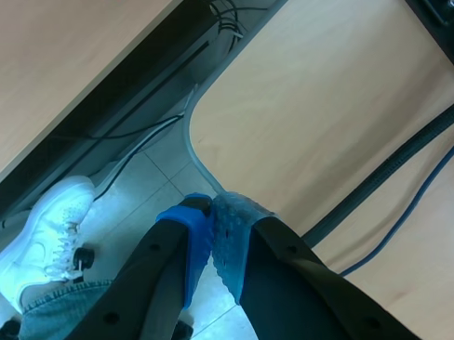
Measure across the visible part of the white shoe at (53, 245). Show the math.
Physical size ≈ 25.2 cm
Edges: (11, 303), (93, 192)
Apparent size = √((93 − 11)² + (303 − 192)²) = 138 px
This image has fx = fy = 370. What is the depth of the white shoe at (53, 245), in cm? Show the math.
Depth = focal length × physical size ÷ apparent size = 370 × 25.2 ÷ 138 = 67.6 cm
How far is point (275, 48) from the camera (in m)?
0.350
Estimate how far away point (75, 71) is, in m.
0.392
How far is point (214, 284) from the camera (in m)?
1.239
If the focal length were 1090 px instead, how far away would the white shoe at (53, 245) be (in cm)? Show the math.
Depth = focal length × physical size ÷ apparent size = 1090 × 25.2 ÷ 138 = 199.0 cm
